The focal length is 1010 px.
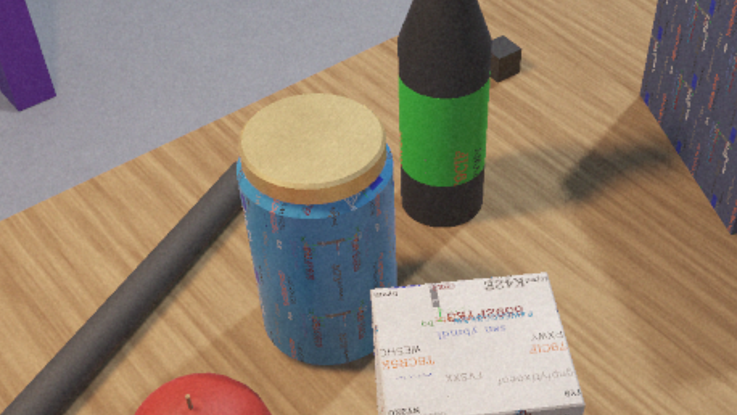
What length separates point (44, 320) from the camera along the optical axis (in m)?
0.668

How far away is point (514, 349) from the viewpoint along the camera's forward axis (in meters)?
0.374

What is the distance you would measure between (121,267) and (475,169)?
250 millimetres

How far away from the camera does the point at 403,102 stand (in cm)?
65.9

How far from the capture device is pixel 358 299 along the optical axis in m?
0.589

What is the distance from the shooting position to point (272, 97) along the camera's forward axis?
0.830m

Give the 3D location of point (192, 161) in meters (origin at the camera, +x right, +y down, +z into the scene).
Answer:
(-0.132, -0.034, 0.776)

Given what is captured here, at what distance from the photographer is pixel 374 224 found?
55.8cm

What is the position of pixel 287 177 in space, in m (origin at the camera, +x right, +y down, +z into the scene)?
(-0.042, -0.015, 0.530)

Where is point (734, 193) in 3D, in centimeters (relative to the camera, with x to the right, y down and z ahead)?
(25.4, -1.0, 68.3)

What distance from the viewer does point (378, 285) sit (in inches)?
23.44

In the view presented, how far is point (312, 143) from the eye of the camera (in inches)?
21.62

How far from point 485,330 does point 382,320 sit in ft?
0.131

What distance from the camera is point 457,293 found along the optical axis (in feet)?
1.296
